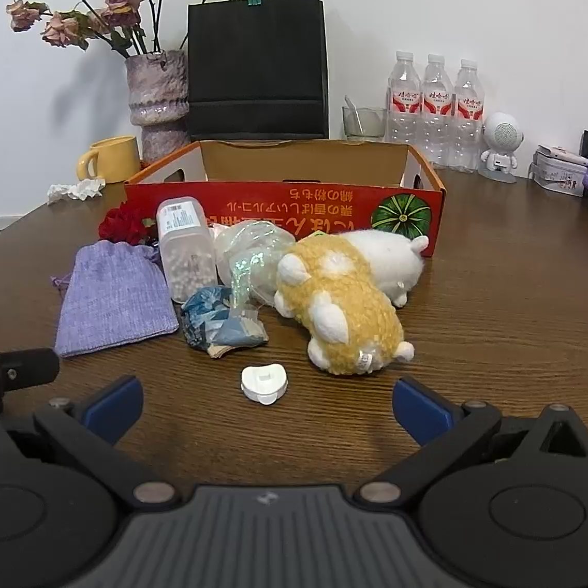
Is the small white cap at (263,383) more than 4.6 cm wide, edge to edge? no
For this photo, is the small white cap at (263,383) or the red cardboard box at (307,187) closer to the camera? small white cap
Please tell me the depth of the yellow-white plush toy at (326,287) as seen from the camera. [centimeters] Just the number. 23.4
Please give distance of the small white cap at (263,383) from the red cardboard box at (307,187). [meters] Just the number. 0.199
